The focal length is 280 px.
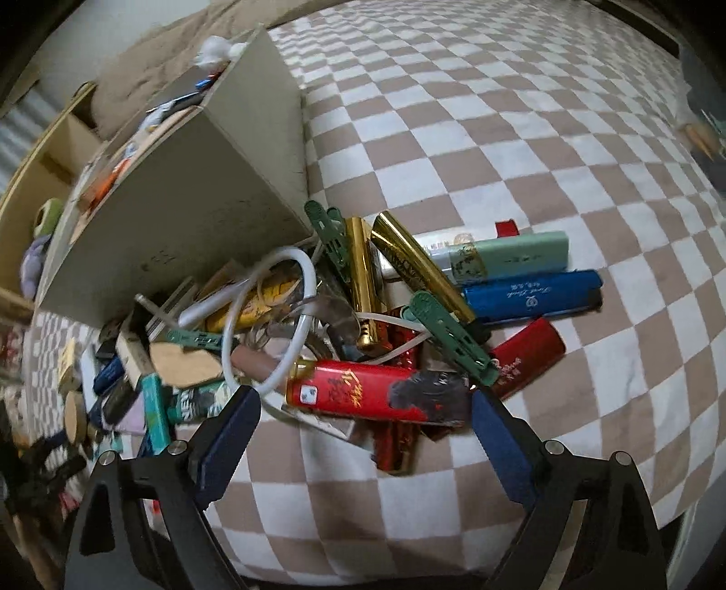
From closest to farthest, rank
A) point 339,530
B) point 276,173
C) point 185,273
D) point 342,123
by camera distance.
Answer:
1. point 339,530
2. point 276,173
3. point 185,273
4. point 342,123

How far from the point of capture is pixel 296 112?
21.5 cm

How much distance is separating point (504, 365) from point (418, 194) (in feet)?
0.38

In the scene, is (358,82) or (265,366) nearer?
(265,366)

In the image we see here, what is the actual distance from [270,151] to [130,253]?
0.12 metres

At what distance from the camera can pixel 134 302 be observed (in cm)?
19.3

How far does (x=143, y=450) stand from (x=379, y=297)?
0.23 meters

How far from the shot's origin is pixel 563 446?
63 mm

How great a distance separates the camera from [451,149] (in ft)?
0.56

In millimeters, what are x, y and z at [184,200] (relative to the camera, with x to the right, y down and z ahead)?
(-98, -60, 119)

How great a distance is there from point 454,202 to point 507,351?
0.10 m

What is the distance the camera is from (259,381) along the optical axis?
145 mm

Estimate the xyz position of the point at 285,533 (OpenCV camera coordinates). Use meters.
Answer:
(-0.048, 0.131, 0.122)

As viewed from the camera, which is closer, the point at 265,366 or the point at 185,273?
the point at 265,366

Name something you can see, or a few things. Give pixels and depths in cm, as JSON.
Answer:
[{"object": "red lighter", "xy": [358, 392], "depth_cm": 11.2}]

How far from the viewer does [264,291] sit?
0.541ft

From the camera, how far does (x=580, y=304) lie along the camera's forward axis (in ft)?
0.37

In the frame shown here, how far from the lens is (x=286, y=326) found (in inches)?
6.02
